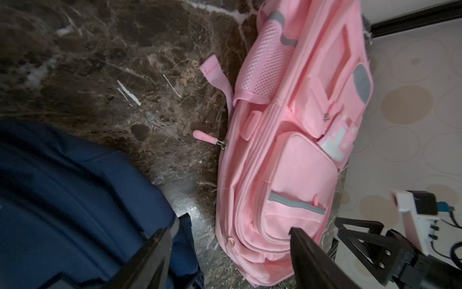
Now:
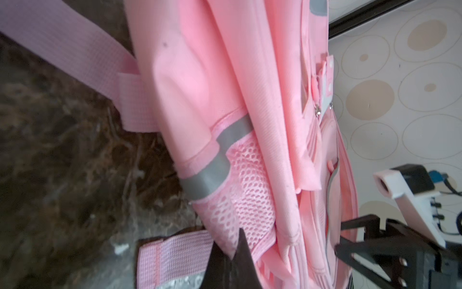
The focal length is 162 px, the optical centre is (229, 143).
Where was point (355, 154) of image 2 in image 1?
[373, 152]
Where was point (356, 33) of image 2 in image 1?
[418, 34]
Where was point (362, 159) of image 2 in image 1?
[379, 157]
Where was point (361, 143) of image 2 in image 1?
[383, 143]
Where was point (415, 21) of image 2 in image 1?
out of view
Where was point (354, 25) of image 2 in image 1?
[417, 25]
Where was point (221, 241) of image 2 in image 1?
moved
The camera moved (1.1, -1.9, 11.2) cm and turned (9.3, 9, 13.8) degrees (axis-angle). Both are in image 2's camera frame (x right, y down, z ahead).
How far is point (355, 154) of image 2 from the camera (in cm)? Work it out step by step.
In image 1: (373, 152)
Lens distortion: small
Corrected for the turn = (373, 152) rotated by (-9.3, -9, -13.8) degrees = (335, 148)
Shift in x = 335 - 355 = -20 px
Pixels from centre = 335 - 229 = 106 px
Depth = (focal length × move right - pixels from centre × move ahead) / shift = (162 × 1.1 - 106 × 11.2) / (-20) = (178.2 - 1187.2) / (-20) = -1009 / (-20) = 50.5 cm
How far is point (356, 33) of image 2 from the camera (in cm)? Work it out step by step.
In image 1: (418, 34)
Lens distortion: small, but non-square pixels can throw off triangulation
Depth by eye ≈ 45.6 cm
